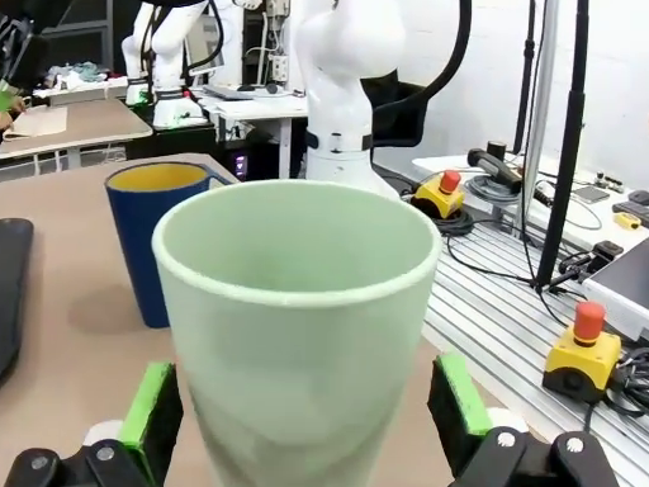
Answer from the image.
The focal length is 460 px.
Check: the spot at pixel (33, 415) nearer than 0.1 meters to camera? No
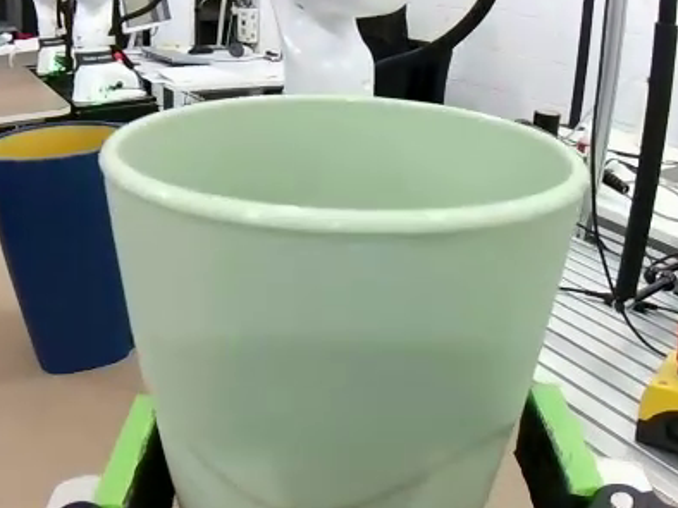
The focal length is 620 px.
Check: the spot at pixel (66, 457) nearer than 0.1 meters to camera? No
